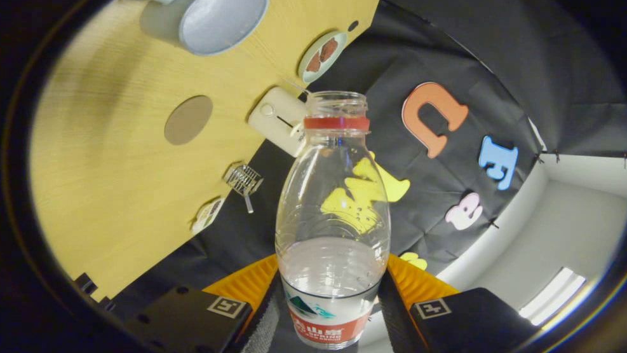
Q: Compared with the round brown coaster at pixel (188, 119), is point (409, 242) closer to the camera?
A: Nope.
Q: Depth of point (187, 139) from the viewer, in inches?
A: 13.0 inches.
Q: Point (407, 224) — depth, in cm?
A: 96.3 centimeters.
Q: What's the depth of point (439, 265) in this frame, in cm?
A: 107.6 centimeters.
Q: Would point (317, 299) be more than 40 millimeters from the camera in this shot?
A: Yep.
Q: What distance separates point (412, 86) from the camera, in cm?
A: 72.5 centimeters.
